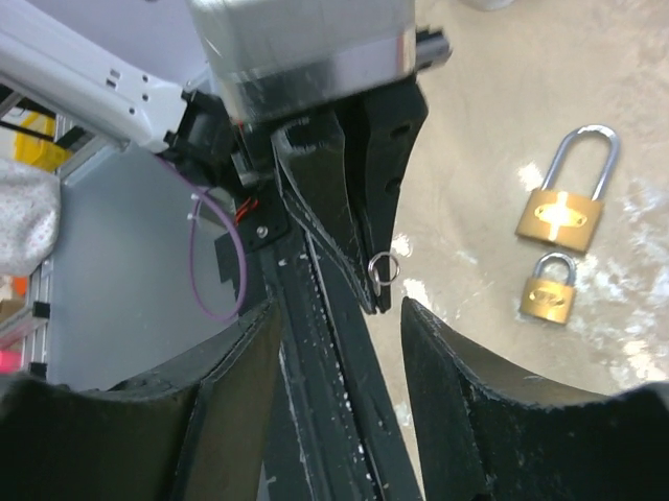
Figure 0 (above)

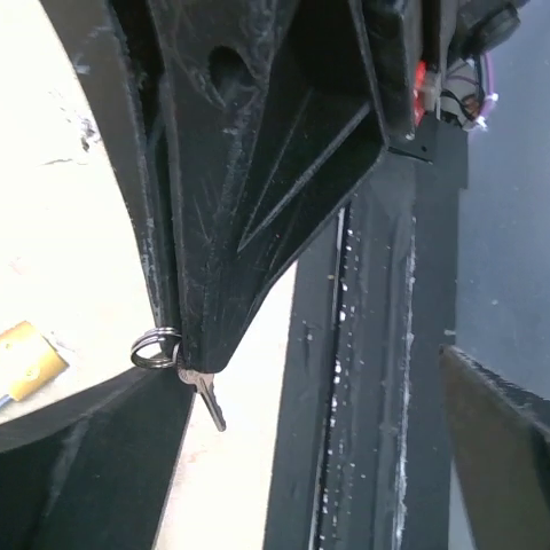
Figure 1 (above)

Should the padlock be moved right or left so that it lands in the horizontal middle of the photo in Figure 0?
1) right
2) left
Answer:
2
